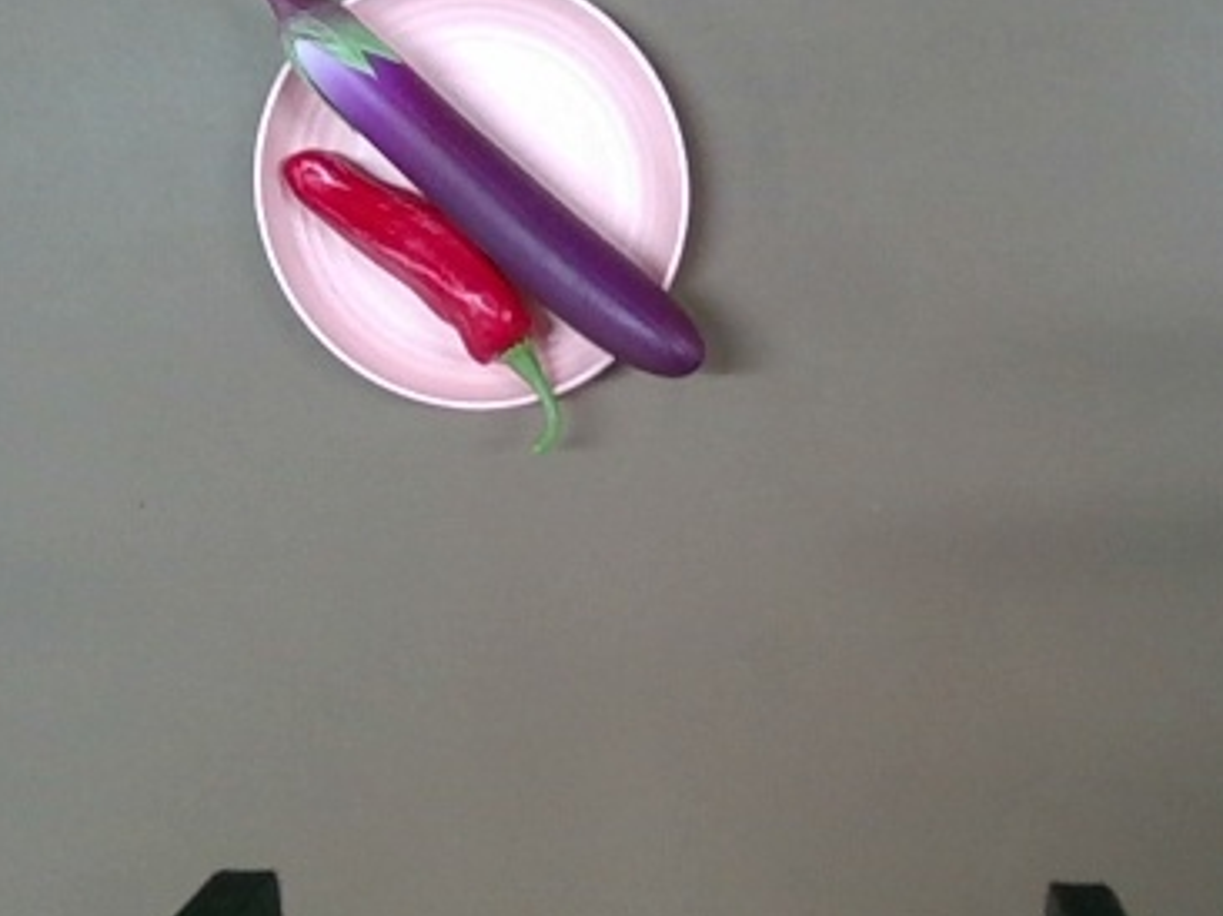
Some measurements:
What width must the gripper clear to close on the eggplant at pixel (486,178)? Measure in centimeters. About 3.8 cm, judging by the image.
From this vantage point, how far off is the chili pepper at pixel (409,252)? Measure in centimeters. About 57.9 cm from the camera.
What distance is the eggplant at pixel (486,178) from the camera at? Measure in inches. The eggplant at pixel (486,178) sits about 21.9 in away.
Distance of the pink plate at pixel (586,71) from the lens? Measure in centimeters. The pink plate at pixel (586,71) sits about 59.4 cm away.
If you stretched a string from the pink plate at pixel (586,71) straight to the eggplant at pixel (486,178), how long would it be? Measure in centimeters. Roughly 7.9 cm in a straight line.
